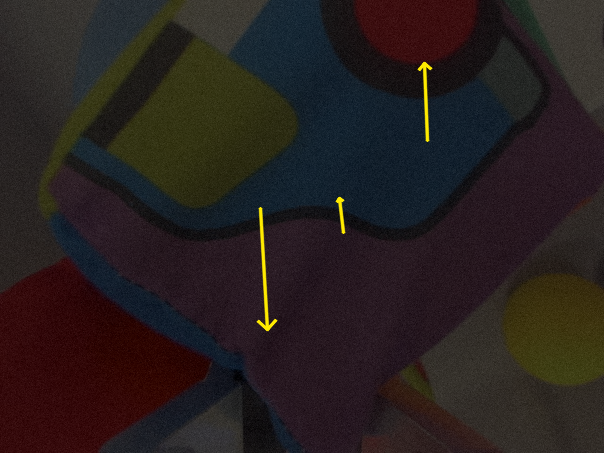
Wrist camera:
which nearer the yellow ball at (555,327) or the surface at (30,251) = the surface at (30,251)
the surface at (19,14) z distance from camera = 25 centimetres
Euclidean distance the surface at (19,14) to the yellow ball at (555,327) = 33 centimetres
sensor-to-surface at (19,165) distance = 24 centimetres
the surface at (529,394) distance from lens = 32 centimetres
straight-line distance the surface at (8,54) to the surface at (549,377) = 34 centimetres
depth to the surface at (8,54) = 26 centimetres
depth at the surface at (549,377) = 26 centimetres
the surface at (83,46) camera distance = 26 centimetres
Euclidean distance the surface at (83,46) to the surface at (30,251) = 12 centimetres
